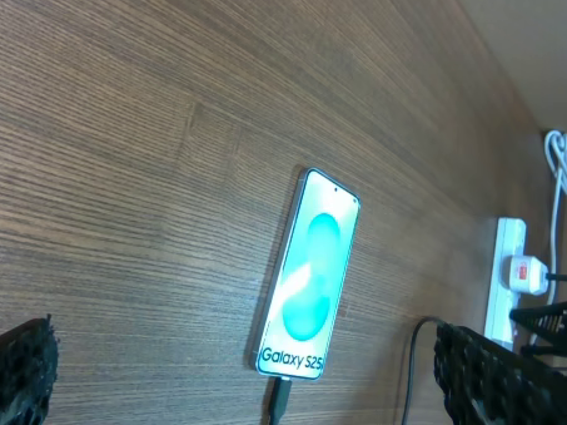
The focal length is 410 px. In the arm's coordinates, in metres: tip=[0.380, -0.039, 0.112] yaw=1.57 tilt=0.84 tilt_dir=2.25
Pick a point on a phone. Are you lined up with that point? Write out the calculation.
Phone: at (323, 216)
Spot straight below the gripper: (74, 275)
Offset right in the image ~ 0.176 m
Offset up in the image ~ 0.029 m
Image right, in the arm's axes = (cos(yaw), sin(yaw)) = (cos(1.57), sin(1.57)) = (0.001, 1.000)
Image up, in the arm's axes = (-sin(yaw), cos(yaw)) = (-1.000, 0.001)
Move = offset right * image right + offset up * image up = 0.176 * (0.001, 1.000) + 0.029 * (-1.000, 0.001) = (-0.029, 0.176) m
Target = tip + move = (0.380, -0.039) + (-0.029, 0.176) = (0.351, 0.137) m
Distance to move = sqrt((-0.029)**2 + 0.176**2) = 0.178 m
Lined up (within 0.02 m)? 0.178 >= 0.02, so no
